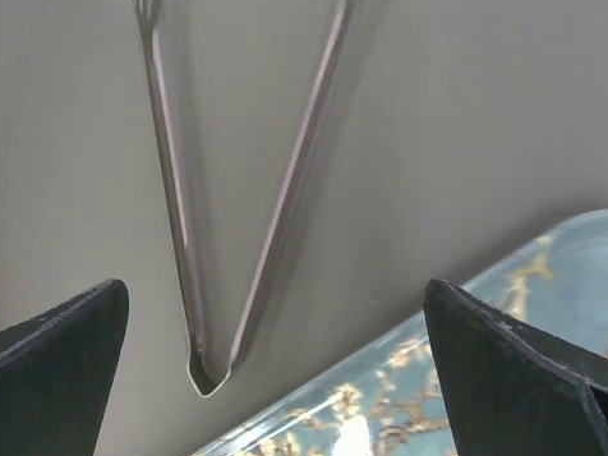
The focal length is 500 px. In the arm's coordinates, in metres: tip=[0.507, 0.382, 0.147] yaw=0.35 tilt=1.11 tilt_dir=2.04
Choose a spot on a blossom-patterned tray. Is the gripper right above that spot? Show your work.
Blossom-patterned tray: at (354, 448)
Going straight down, the gripper lands at: (326, 309)
Gap right in the image ≈ 0.014 m
Gap up in the image ≈ -0.068 m
Image right, in the arm's axes = (cos(yaw), sin(yaw)) = (cos(0.35), sin(0.35)) = (0.939, 0.343)
Image up, in the arm's axes = (-sin(yaw), cos(yaw)) = (-0.343, 0.939)
Move = gap right × image right + gap up × image up = 0.014 × (0.939, 0.343) + (-0.068) × (-0.343, 0.939) = (0.036, -0.059) m
Goal = tip + move = (0.507, 0.382) + (0.036, -0.059) = (0.543, 0.323) m
Distance to move = √(0.036² + (-0.059)²) = 0.069 m
Lined up (within 0.02 m)? 0.069 ≥ 0.02, so no
